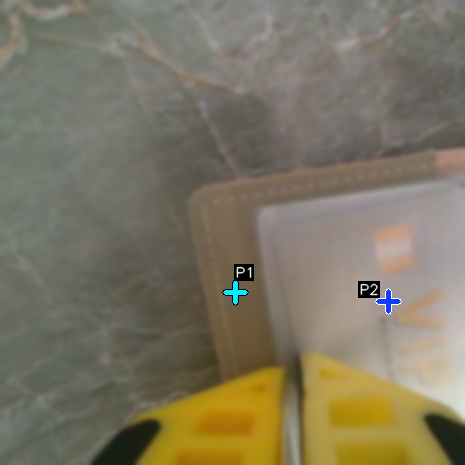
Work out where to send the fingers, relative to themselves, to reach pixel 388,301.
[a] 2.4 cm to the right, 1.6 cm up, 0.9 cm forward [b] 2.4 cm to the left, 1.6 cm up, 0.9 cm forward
[a] 2.4 cm to the right, 1.6 cm up, 0.9 cm forward
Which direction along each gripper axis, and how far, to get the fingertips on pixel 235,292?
1.4 cm to the left, 1.9 cm up, 0.8 cm forward
